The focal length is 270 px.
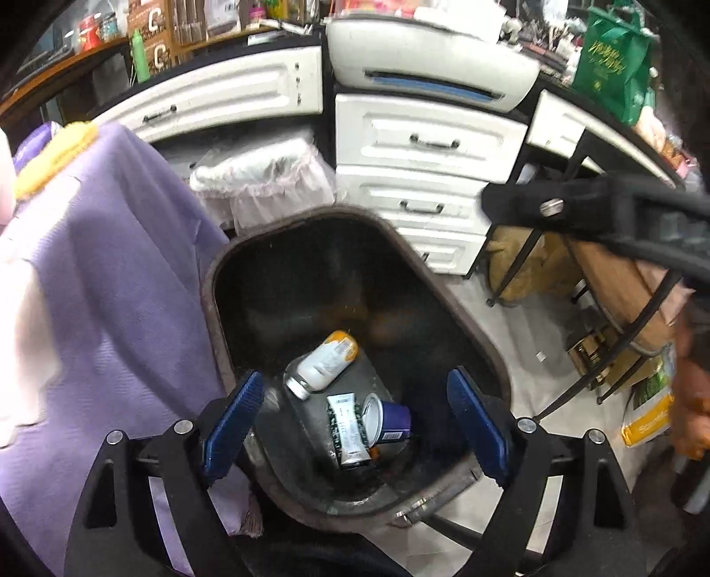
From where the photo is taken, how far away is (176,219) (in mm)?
241

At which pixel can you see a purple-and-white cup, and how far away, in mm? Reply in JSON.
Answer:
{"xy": [386, 420], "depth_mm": 386}

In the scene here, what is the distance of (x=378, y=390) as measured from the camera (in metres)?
0.47

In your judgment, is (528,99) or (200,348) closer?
(200,348)

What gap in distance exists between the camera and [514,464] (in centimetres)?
5.7

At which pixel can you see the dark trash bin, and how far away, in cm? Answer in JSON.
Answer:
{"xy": [213, 284], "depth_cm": 24.3}

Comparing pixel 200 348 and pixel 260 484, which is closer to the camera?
pixel 260 484

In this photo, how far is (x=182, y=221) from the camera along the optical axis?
0.25 metres

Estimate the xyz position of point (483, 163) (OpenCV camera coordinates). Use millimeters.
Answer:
(300, -317, 536)

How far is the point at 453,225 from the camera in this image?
698 mm

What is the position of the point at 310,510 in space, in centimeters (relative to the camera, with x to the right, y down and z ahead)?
(-3.0, 13.9, 13.6)

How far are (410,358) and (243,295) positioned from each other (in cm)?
22.7

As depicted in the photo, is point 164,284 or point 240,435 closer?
point 240,435

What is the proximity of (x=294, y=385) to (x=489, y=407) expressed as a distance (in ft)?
1.37

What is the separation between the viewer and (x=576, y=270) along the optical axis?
0.77 meters

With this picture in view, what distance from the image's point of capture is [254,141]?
592mm

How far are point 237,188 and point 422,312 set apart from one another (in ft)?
1.76

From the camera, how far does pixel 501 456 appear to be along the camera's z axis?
0.06 m

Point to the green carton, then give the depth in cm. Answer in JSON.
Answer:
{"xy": [349, 428], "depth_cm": 39.5}

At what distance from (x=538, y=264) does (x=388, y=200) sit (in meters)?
0.55
